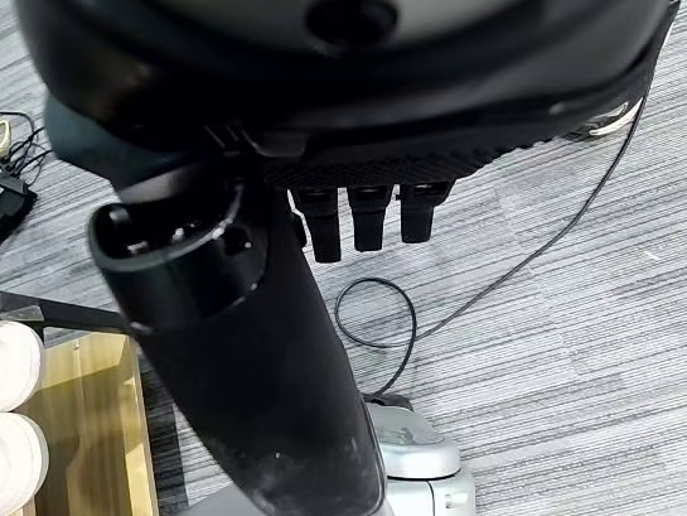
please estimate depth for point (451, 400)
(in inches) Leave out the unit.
21.8
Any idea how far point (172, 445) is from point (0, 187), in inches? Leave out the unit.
24.2
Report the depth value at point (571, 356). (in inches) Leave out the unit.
21.5
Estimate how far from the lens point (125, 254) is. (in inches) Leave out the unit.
2.4
